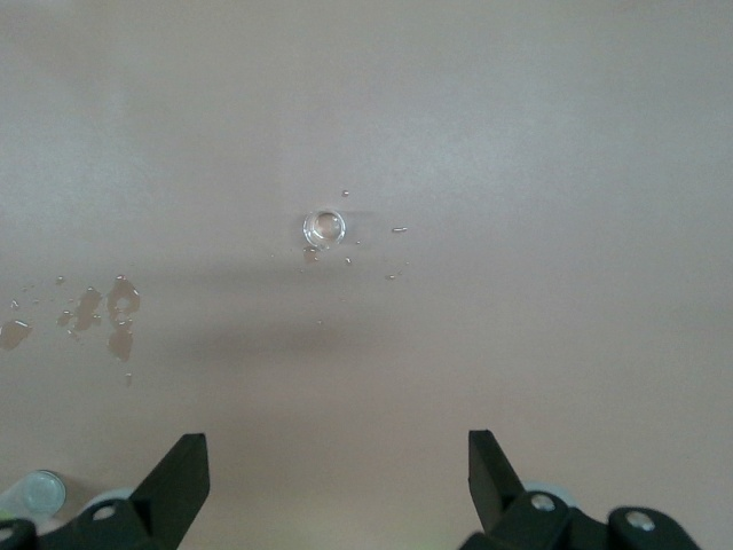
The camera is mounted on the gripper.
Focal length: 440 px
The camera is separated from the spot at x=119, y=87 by 57.9 centimeters.
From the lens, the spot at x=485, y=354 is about 63.4 centimeters away.
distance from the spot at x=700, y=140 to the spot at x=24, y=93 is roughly 89.8 centimeters
